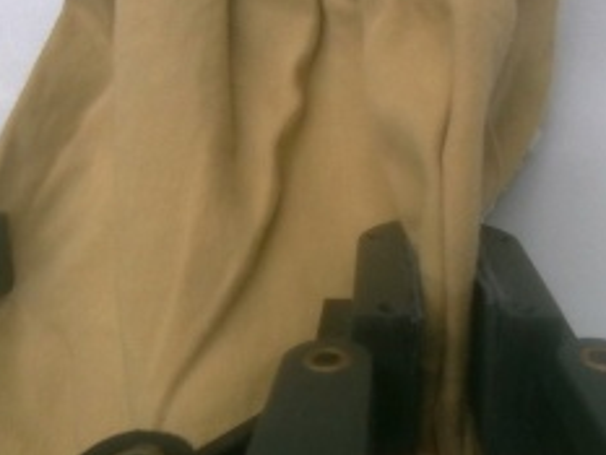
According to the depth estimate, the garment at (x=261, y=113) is 117 mm from the camera.
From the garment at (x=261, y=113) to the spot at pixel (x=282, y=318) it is 41 mm.
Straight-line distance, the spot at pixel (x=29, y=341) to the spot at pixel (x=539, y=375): 123 mm.
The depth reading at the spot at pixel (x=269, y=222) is 113 mm.
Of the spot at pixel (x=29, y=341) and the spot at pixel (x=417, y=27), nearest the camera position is the spot at pixel (x=417, y=27).
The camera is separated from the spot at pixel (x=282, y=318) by 109 mm.
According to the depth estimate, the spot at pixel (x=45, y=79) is 148 mm from the camera.
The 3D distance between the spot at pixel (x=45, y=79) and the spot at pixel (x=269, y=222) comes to 75 mm.
